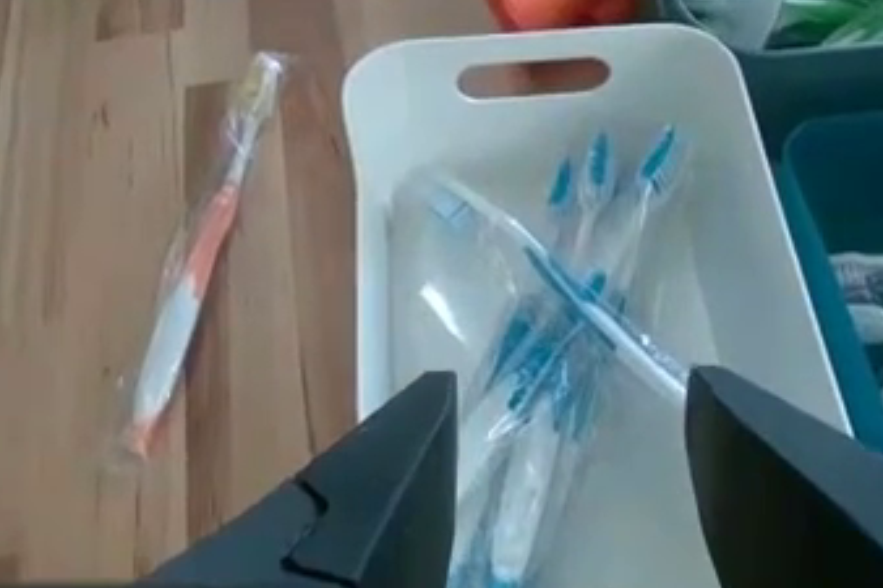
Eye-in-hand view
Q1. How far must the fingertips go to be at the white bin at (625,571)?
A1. Close to 18.8 centimeters.

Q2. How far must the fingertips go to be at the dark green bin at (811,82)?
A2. Close to 23.4 centimeters.

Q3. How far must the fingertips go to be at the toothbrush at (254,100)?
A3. Close to 32.0 centimeters.

